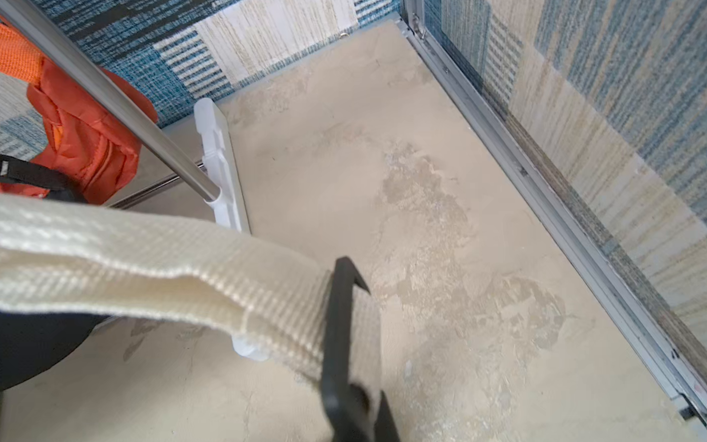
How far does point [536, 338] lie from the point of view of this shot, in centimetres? 34.4 cm.
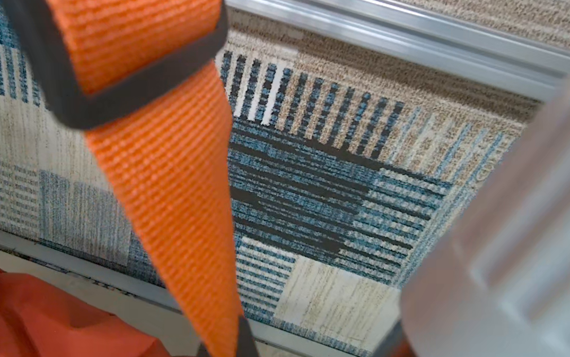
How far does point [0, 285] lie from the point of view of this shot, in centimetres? 22.9 cm.
